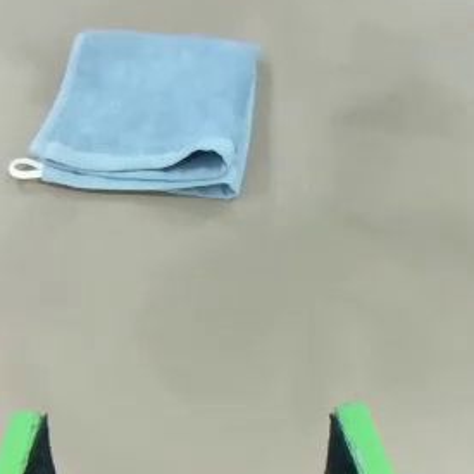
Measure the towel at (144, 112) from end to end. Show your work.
Actual span ≈ 17.9 cm
Opposite edges: (53, 106), (251, 120)
Span in pixels = sqrt((251 - 53)^2 + (120 - 106)^2) = 198 px
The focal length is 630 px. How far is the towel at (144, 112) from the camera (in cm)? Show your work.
Distance = focal length * actual span / span in pixels = 630 * 17.9 / 198 = 57.0 cm
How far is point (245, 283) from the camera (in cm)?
45.4
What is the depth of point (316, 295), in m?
0.448
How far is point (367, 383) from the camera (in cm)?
41.2
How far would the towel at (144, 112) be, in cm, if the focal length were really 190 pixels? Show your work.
Distance = focal length * actual span / span in pixels = 190 * 17.9 / 198 = 17.2 cm
